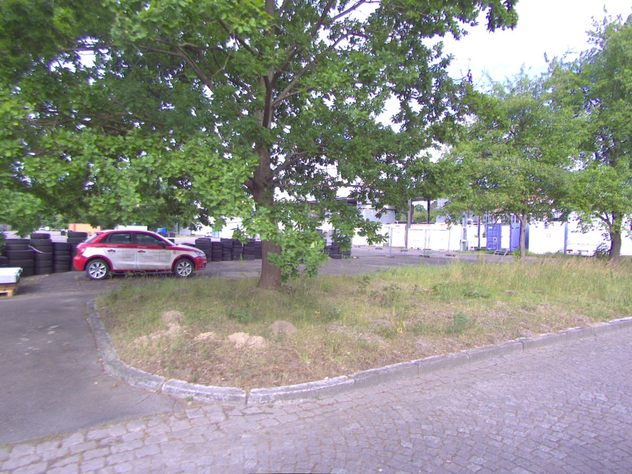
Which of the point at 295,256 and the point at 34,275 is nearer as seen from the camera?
the point at 295,256

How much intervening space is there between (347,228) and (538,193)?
51.5 feet

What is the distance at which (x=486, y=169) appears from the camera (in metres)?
14.6

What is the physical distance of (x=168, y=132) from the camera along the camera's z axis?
4550 mm

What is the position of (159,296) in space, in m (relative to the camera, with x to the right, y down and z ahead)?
(-2.93, 1.08, 7.13)

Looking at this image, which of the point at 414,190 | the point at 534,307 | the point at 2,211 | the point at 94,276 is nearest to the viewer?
the point at 2,211

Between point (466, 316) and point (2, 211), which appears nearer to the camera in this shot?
point (2, 211)

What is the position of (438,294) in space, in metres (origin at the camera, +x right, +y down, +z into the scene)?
(2.55, 1.16, 8.29)

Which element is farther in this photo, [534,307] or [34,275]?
[34,275]

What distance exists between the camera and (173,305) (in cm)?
634

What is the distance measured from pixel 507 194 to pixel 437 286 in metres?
6.66

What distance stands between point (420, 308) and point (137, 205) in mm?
5135

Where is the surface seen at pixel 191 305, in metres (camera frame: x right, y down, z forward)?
(-2.12, 1.12, 6.52)

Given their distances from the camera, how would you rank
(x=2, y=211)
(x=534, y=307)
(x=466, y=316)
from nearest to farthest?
1. (x=2, y=211)
2. (x=466, y=316)
3. (x=534, y=307)

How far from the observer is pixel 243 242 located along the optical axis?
366 centimetres

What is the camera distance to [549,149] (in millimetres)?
15256

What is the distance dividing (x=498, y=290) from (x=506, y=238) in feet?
103

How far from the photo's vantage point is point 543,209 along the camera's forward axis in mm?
18449

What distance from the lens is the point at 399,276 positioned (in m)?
11.8

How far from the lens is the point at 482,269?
11230 millimetres

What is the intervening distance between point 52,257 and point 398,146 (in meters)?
11.7

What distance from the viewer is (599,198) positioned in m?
15.9

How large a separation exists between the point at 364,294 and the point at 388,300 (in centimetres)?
106
